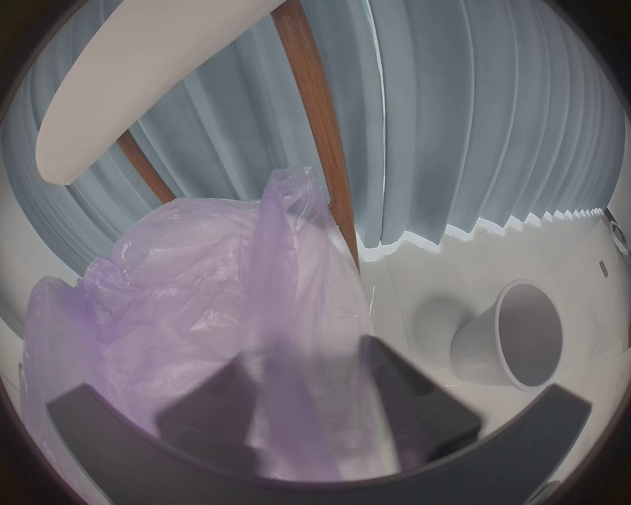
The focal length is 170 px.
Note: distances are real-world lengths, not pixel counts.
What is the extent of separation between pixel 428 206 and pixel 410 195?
0.084 metres

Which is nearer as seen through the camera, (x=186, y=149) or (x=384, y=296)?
(x=186, y=149)

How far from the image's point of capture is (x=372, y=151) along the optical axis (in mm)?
334

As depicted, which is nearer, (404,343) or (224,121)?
(224,121)

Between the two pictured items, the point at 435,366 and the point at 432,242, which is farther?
the point at 432,242

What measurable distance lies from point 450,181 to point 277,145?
1.529 ft

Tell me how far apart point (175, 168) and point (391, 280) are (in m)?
0.720

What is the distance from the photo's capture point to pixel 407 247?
0.603 meters

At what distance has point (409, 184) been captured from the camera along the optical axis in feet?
1.363

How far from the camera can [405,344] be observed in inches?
16.28

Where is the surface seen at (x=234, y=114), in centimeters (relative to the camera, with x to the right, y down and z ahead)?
(-18.1, -31.0, 29.4)

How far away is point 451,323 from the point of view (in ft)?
1.336

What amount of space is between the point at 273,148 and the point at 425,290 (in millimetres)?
615

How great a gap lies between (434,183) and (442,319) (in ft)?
1.330

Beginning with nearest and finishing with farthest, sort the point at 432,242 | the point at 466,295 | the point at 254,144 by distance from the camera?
the point at 254,144
the point at 466,295
the point at 432,242

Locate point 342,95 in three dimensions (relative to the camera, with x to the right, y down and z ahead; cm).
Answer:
(5.9, -34.0, 28.6)

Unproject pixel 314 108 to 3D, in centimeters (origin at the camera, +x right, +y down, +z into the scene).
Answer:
(-0.1, -12.9, 12.5)

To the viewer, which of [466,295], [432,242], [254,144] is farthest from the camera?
[432,242]

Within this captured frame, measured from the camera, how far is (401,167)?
36.2 cm

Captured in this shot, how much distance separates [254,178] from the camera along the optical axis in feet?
1.419

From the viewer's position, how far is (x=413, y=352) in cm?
39.3

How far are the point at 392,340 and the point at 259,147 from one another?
0.638 meters

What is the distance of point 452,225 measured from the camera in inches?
22.56
